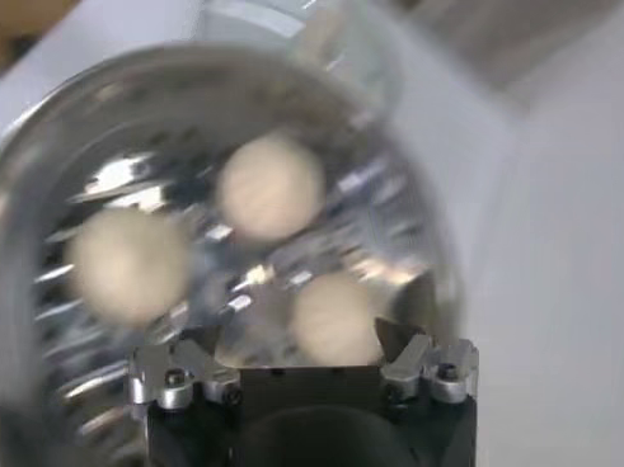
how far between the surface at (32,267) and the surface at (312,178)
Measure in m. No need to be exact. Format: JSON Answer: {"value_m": 0.19}
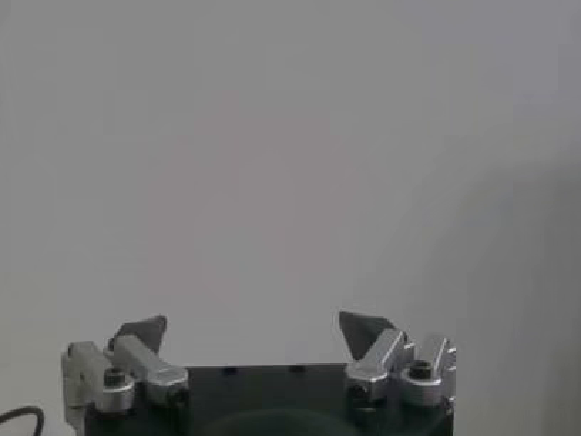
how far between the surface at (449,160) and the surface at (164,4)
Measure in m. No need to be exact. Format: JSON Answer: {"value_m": 0.37}
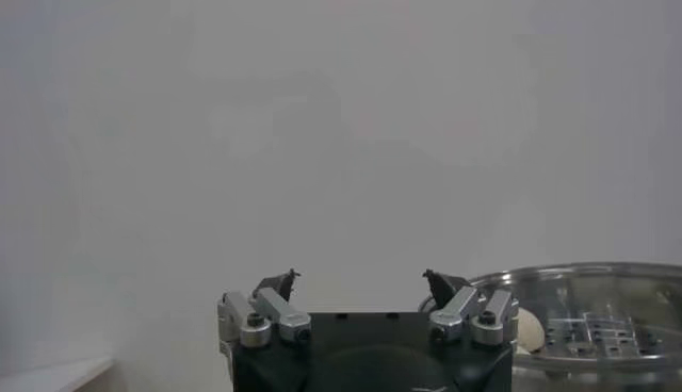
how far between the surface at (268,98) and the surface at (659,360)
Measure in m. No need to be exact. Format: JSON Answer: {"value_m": 0.59}
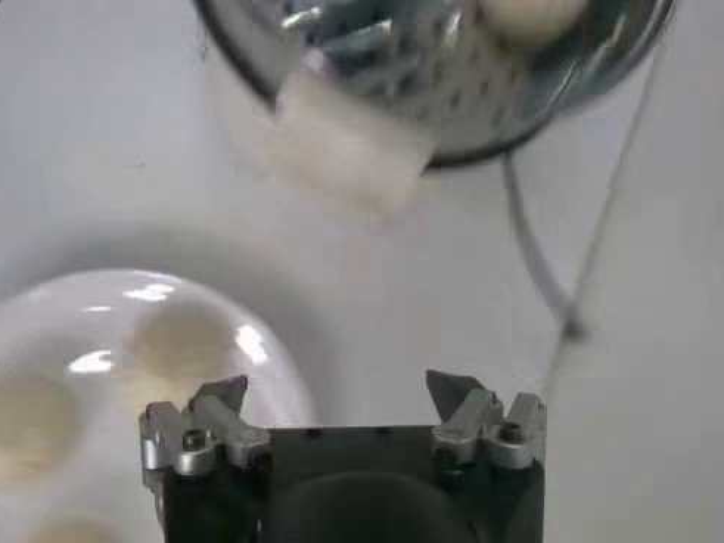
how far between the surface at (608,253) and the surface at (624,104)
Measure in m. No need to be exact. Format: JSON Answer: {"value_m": 0.17}
